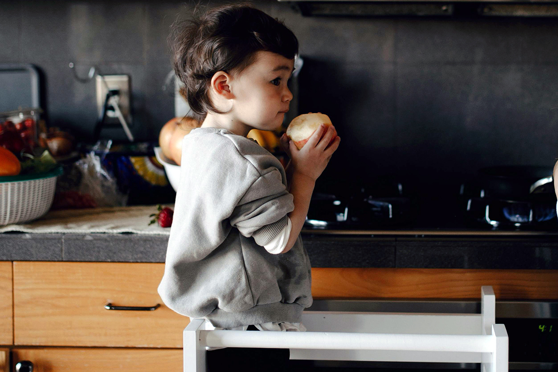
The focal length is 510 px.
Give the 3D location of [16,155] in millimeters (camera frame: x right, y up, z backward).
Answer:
(-668, 79, -1289)

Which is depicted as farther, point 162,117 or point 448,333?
point 162,117

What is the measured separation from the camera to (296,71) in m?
1.49

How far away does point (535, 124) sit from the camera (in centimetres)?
152

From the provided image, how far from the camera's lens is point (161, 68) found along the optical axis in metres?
1.58

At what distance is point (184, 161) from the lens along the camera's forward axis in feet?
2.68

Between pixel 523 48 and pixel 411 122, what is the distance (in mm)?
385

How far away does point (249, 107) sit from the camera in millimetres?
805

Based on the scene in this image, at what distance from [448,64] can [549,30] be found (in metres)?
0.30

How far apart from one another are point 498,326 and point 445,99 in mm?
930

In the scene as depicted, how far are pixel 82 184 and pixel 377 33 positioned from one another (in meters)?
0.97

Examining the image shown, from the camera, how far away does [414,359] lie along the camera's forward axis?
89 cm

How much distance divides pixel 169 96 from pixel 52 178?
50 cm

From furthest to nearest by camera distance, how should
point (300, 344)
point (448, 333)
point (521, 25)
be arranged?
point (521, 25) > point (448, 333) > point (300, 344)

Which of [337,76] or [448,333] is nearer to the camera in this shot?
[448,333]

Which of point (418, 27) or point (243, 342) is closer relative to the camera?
point (243, 342)

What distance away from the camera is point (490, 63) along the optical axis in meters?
1.51

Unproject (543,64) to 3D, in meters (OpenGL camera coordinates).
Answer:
(0.78, 0.36, -1.49)

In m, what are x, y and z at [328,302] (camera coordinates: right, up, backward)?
(0.11, -0.25, -1.08)

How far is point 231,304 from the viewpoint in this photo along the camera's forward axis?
2.58ft

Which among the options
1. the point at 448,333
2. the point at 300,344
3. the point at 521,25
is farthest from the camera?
the point at 521,25

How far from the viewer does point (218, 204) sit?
732mm

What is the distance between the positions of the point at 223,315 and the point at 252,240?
0.13m
